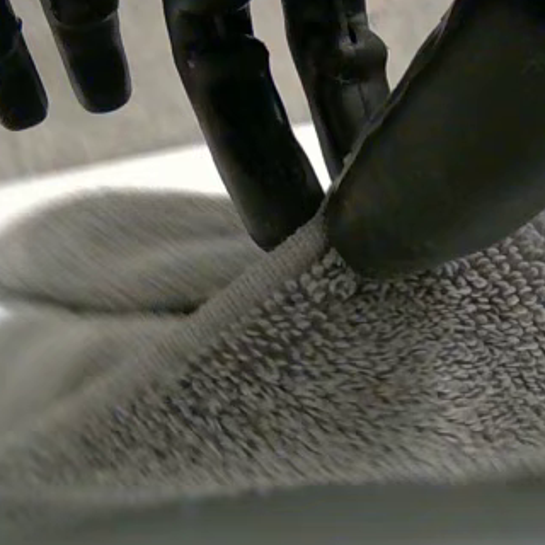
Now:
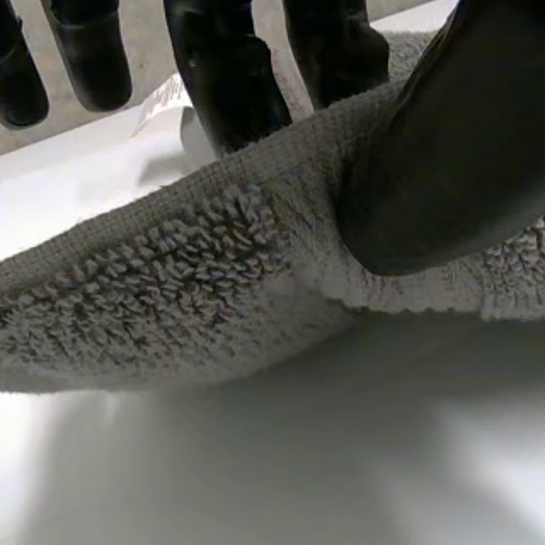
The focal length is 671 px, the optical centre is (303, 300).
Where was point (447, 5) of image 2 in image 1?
[158, 165]
